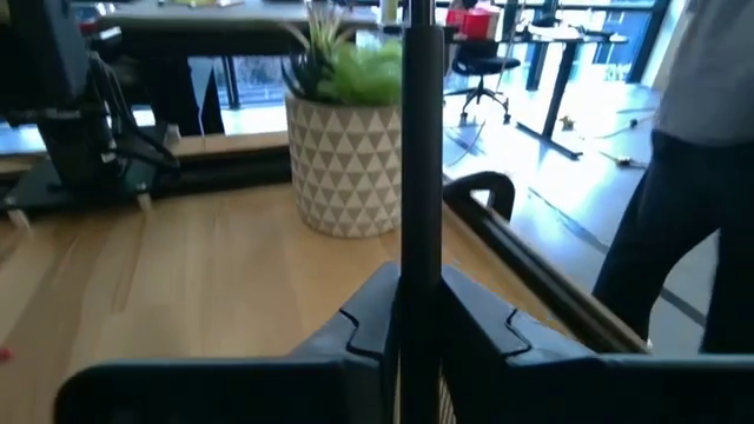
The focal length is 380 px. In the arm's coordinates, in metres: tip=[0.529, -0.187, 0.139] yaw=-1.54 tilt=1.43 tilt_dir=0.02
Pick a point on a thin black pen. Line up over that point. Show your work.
Thin black pen: at (421, 177)
Going straight down, the gripper lands at: (421, 277)
Error right in the image ≈ -0.004 m
Error up in the image ≈ -0.006 m (measured parallel to the ground, though from here the point appears above the landing spot)
Image right, in the arm's axes = (cos(yaw), sin(yaw)) = (cos(-1.54), sin(-1.54)) = (0.031, -1.000)
Image up, in the arm's axes = (-sin(yaw), cos(yaw)) = (1.000, 0.031)
Move = error right · image right + error up · image up = -0.004 · (0.031, -1.000) + (-0.006) · (1.000, 0.031) = (-0.006, 0.004) m
New position = tip + move = (0.529, -0.187) + (-0.006, 0.004) = (0.523, -0.183) m
Distance to move = √((-0.006)² + 0.004²) = 0.007 m
Lined up before moving (within 0.02 m)? 0.007 < 0.02, so yes
